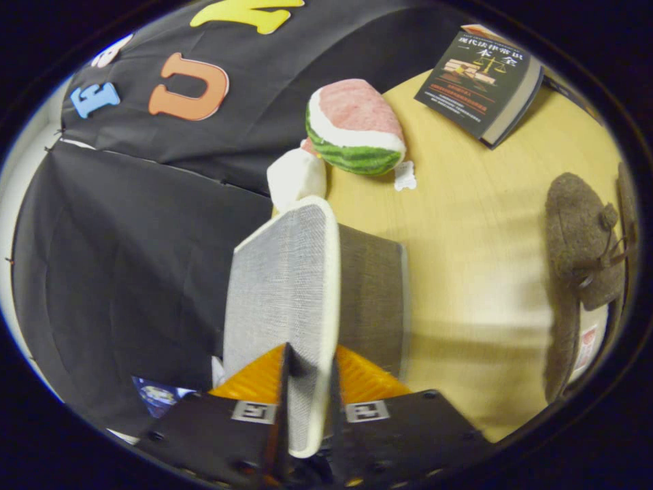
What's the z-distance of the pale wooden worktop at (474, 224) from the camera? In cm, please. About 21.4 centimetres.
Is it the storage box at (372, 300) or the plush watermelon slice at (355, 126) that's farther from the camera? It would be the plush watermelon slice.
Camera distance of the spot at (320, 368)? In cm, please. About 11.0 centimetres.
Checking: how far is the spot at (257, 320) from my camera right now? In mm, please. Its depth is about 190 millimetres.
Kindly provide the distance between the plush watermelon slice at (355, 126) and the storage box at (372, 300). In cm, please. It's about 26.0 centimetres.
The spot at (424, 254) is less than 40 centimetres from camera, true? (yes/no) Yes.
